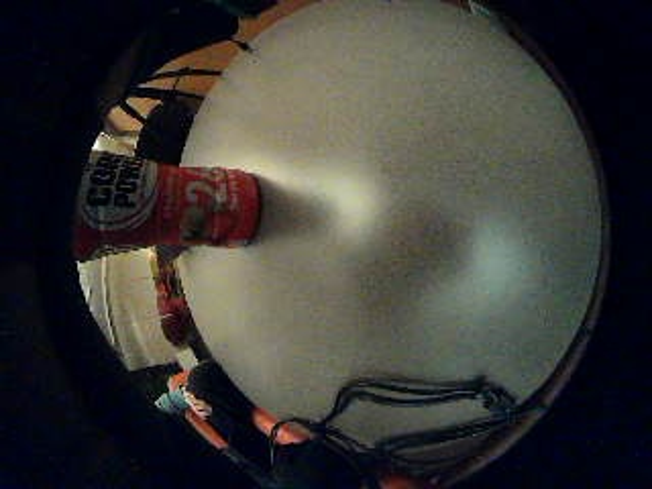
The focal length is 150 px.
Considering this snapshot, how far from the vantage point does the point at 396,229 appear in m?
0.065

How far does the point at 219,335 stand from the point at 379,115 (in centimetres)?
29.4

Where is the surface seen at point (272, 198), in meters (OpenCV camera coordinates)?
(-0.038, -0.024, 0.093)

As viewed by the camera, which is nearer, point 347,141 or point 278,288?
point 347,141

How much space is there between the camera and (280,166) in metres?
0.088

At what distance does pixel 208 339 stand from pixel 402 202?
13.23 inches

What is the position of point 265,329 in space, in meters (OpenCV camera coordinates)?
(-0.055, 0.079, 0.110)

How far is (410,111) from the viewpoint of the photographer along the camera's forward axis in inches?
2.16

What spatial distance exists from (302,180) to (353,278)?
0.059 meters

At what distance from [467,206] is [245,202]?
0.116 meters

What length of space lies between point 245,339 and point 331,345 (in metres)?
0.114

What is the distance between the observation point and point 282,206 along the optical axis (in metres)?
0.090

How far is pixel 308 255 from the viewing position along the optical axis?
8.4 centimetres

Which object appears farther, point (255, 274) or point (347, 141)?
point (255, 274)

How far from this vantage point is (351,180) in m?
0.071

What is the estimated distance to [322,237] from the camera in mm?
80

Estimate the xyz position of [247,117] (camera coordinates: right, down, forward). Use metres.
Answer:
(-0.075, -0.107, 0.104)

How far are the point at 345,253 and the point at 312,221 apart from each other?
24 millimetres

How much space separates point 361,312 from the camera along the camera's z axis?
0.243 ft

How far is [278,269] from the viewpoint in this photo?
9.5cm

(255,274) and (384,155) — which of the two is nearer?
(384,155)
